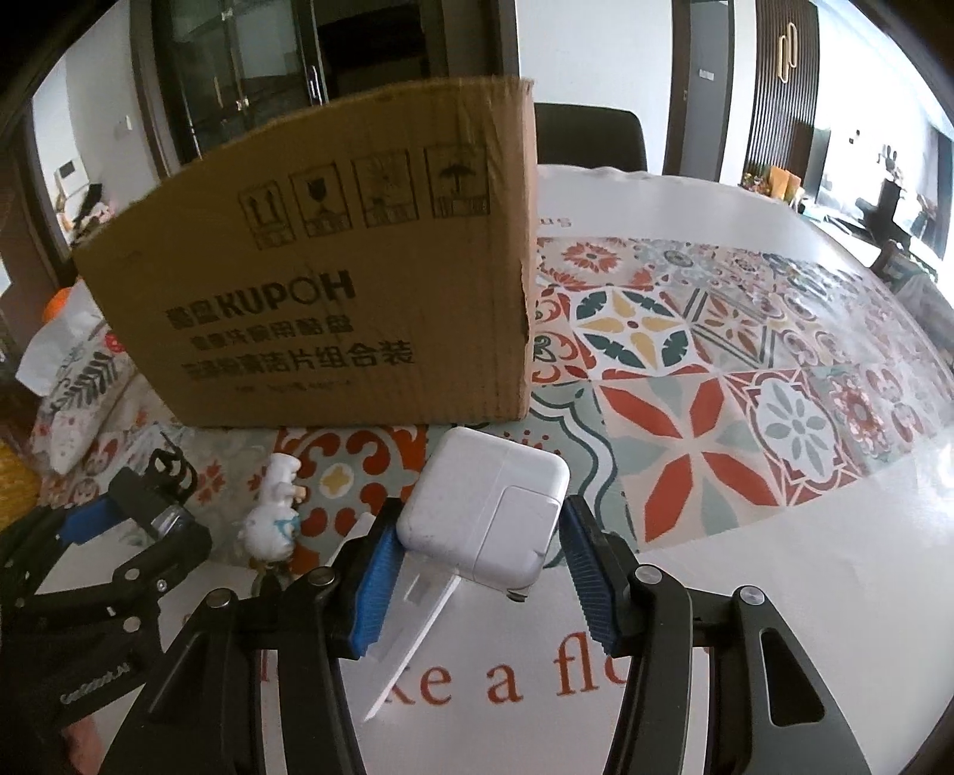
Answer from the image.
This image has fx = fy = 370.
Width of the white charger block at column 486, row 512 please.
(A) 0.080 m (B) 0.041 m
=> B
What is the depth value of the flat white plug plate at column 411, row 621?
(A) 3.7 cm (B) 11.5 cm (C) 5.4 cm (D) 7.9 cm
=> B
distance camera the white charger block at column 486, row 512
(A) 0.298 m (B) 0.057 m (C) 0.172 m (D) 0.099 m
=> D
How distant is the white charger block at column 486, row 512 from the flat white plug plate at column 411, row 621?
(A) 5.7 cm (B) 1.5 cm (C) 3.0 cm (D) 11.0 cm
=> A
